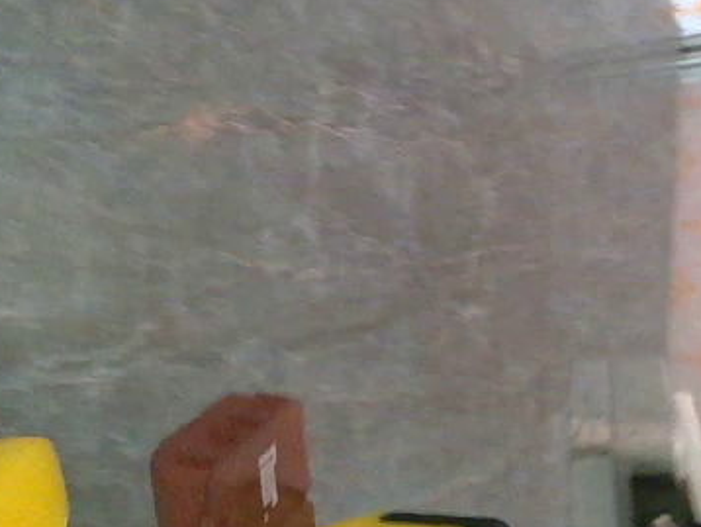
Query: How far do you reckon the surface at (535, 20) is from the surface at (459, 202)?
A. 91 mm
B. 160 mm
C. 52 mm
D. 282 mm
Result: B
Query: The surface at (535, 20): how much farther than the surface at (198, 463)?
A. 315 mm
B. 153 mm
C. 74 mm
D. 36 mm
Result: A
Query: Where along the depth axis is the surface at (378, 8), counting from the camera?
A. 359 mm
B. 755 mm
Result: A
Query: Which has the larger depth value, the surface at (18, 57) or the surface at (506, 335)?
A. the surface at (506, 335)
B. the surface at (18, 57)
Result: A
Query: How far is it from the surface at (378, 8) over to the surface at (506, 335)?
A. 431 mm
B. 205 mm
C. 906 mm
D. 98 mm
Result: B
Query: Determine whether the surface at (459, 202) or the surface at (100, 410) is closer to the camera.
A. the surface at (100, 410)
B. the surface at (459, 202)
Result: A
